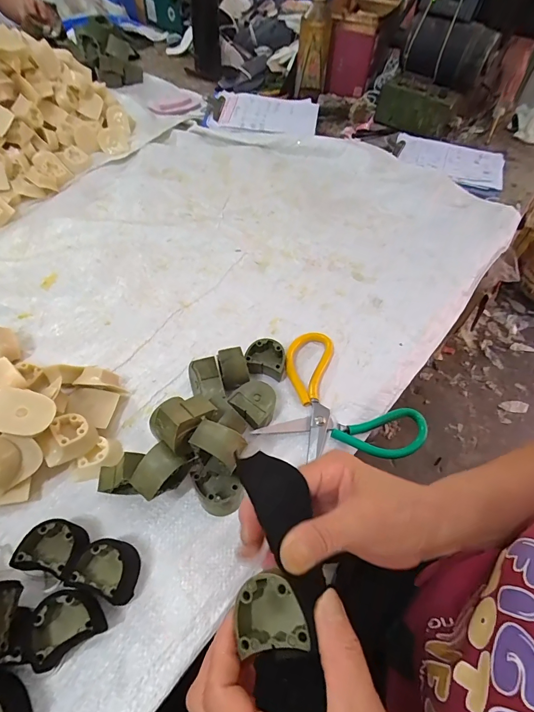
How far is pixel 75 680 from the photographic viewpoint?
0.816 feet

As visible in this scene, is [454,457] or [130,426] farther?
[454,457]

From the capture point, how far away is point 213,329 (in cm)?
46.4

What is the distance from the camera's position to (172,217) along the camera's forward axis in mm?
589

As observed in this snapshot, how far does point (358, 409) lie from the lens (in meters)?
0.405

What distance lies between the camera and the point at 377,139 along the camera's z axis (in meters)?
0.770

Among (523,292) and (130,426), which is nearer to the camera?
(130,426)

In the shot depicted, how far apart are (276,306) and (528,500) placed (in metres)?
0.341

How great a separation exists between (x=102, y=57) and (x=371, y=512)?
102.0 cm

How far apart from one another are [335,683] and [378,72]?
1.094 meters

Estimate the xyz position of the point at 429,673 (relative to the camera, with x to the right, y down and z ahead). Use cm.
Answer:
(10.3, 20.2, 21.8)

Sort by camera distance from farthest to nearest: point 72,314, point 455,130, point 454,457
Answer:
point 454,457 → point 455,130 → point 72,314

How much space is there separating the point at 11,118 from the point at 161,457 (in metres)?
0.611

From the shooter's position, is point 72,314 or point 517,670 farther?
point 72,314

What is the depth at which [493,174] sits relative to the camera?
71.5cm

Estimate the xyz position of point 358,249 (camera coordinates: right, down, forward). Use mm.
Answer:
(136, -155, 569)

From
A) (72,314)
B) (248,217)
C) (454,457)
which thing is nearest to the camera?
(72,314)

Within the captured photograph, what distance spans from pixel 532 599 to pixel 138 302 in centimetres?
46.0

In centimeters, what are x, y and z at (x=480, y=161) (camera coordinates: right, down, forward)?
(40.1, -35.9, 73.6)

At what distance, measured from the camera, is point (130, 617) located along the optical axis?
27.4 centimetres

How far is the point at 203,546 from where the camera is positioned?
1.020 ft

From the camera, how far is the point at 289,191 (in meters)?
0.639

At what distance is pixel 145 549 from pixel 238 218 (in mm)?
490
